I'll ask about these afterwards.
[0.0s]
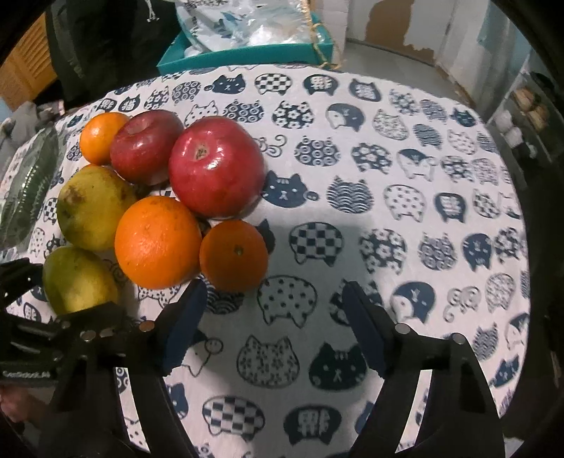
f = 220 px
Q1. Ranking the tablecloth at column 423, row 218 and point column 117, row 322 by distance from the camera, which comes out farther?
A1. The tablecloth at column 423, row 218, it's more distant.

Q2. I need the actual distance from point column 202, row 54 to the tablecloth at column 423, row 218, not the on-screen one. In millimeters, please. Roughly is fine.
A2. roughly 433 mm

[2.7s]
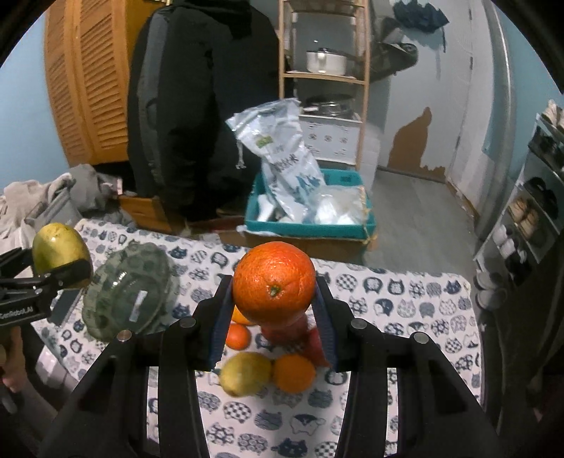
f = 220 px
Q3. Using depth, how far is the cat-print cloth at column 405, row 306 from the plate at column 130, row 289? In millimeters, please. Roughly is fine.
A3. I'd say 577 mm.

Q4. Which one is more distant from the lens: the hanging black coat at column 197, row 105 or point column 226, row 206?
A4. Point column 226, row 206.

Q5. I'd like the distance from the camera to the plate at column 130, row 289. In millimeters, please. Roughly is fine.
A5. Approximately 400 mm.

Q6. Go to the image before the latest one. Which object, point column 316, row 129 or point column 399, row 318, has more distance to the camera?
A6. Point column 316, row 129 is further.

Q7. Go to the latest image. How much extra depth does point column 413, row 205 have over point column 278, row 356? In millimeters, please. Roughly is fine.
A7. Just about 882 mm.

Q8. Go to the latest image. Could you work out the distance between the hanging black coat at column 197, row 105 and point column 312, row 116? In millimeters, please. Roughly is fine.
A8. Around 363 mm, point to point.

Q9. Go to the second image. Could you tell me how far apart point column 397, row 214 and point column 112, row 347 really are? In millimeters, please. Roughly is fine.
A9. approx 1343 mm

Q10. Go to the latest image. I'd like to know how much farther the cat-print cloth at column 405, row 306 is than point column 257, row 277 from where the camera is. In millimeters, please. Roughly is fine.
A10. My estimate is 247 mm.

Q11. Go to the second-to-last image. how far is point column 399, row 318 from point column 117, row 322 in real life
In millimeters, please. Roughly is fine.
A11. About 204 mm, straight-line.

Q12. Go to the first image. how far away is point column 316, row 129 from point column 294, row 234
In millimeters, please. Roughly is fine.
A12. Somewhere around 109 mm.

